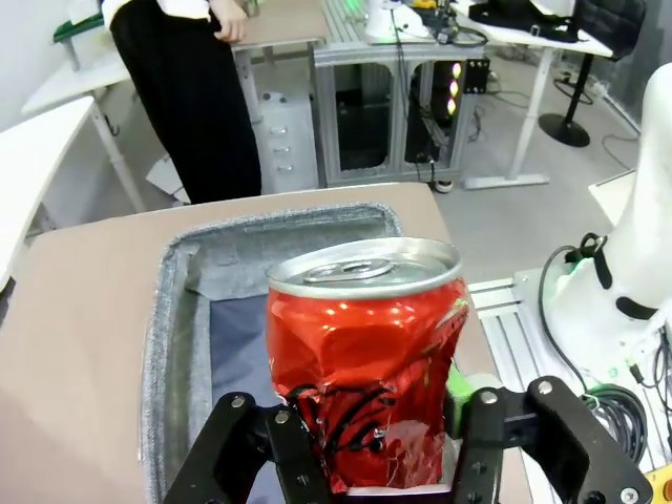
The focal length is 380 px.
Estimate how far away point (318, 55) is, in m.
1.154
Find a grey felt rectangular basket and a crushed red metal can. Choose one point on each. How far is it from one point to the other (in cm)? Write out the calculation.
Grey felt rectangular basket: at (217, 261), depth ≈ 37.4 cm
Crushed red metal can: at (368, 315), depth ≈ 10.3 cm
Gap across the image ≈ 13.0 cm
Depth gap = 37.4 - 10.3 = 27.1 cm
Total distance = sqrt(gap across the image^2 + depth gap^2) = sqrt(13.0^2 + 27.1^2) = 30.1 cm
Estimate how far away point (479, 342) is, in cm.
34.2
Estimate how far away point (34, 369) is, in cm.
33.3
